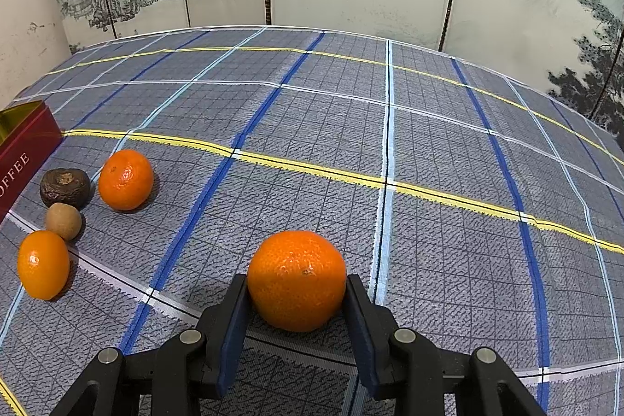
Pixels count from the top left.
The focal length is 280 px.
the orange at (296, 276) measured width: 4 cm.
